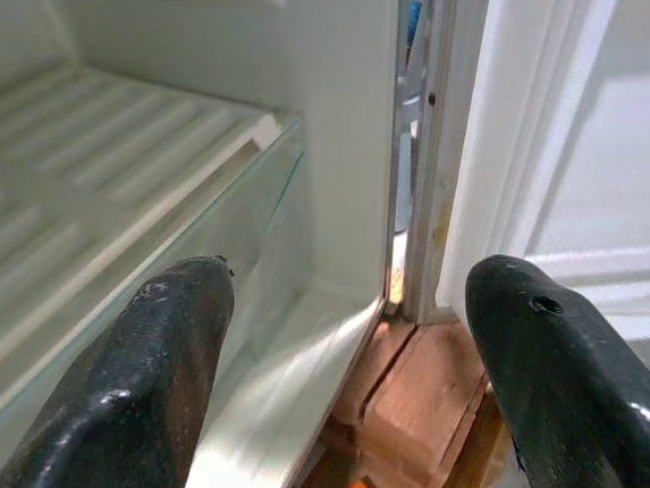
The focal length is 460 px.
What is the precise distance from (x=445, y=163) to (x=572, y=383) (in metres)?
0.34

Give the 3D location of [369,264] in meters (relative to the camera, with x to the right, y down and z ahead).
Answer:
(0.047, 0.023, 0.503)

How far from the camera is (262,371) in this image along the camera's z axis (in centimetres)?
47.9

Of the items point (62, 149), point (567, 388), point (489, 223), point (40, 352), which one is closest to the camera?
point (567, 388)

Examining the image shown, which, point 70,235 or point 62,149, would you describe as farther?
point 62,149

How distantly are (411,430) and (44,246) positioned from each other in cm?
39.2

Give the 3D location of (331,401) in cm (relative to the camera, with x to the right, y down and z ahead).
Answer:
(0.6, 15.9, 46.5)

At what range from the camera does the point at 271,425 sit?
1.441ft

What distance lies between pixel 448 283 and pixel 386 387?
0.464 feet

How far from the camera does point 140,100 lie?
371mm

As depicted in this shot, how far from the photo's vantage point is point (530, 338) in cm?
7.7

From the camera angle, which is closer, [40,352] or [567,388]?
[567,388]

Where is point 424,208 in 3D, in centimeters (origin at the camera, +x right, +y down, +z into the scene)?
(9.0, -3.2, 42.2)

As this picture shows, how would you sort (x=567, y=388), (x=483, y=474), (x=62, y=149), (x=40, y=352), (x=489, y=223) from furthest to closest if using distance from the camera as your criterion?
(x=483, y=474)
(x=489, y=223)
(x=62, y=149)
(x=40, y=352)
(x=567, y=388)

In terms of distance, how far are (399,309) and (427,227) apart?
15.0 cm

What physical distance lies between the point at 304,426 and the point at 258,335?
0.10m

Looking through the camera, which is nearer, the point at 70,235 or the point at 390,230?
the point at 70,235

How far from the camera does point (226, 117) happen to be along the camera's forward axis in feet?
1.15

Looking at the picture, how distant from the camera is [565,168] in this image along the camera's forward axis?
393mm

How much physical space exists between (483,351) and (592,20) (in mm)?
293

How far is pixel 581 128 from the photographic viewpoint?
0.37 m

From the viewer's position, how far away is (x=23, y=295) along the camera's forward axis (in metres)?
0.24

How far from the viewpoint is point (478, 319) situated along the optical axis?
0.327 feet
